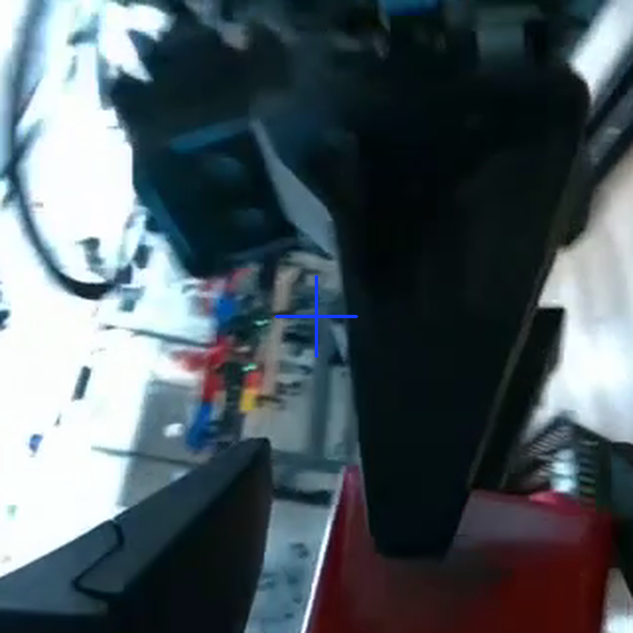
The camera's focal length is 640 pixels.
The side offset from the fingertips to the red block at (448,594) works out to 2 mm left.
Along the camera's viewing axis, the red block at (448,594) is 96 mm out.
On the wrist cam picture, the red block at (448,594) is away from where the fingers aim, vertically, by 11 mm down.
